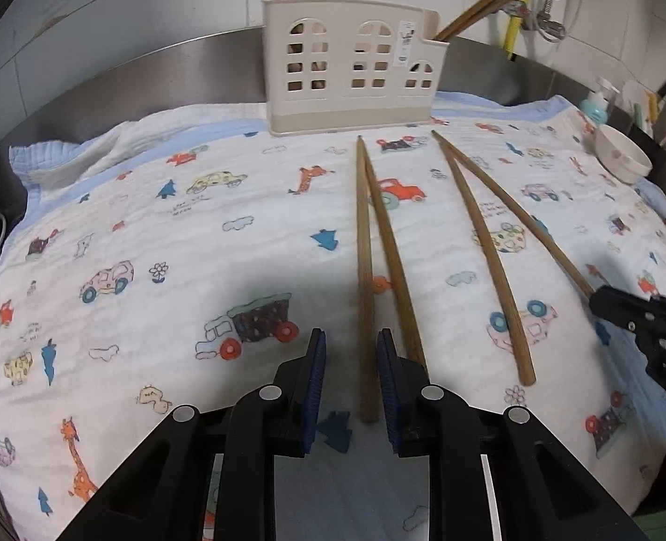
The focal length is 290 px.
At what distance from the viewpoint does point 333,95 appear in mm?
243

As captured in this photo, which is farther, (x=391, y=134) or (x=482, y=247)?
(x=391, y=134)

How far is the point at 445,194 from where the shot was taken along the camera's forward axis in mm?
208

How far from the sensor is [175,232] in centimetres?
17.7

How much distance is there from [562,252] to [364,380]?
0.183 m

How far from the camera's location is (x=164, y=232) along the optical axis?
177 mm

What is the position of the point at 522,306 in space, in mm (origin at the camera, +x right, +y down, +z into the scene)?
(112, 22, 144)

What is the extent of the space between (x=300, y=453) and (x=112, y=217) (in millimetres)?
236

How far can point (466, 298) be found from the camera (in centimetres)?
14.9

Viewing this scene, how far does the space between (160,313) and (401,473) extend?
14.3 cm

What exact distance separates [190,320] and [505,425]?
145 millimetres

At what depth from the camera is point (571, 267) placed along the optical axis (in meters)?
0.163

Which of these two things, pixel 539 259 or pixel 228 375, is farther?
pixel 539 259

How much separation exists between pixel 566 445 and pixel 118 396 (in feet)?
0.753

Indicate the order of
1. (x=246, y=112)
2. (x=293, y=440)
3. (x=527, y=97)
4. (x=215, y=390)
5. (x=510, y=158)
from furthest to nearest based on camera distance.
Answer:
(x=527, y=97)
(x=246, y=112)
(x=510, y=158)
(x=215, y=390)
(x=293, y=440)

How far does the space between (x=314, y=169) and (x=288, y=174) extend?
0.068 feet

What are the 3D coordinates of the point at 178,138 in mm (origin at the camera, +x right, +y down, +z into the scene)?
(-171, -142, 260)

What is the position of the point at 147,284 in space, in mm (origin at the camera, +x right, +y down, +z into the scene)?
(-113, 9, 150)

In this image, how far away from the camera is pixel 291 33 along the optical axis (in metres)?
0.183

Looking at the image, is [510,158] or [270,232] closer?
[270,232]

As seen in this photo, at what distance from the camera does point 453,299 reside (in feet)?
0.487

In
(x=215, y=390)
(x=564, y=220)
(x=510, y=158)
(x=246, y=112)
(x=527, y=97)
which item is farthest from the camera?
(x=527, y=97)

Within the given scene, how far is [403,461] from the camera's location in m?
0.098
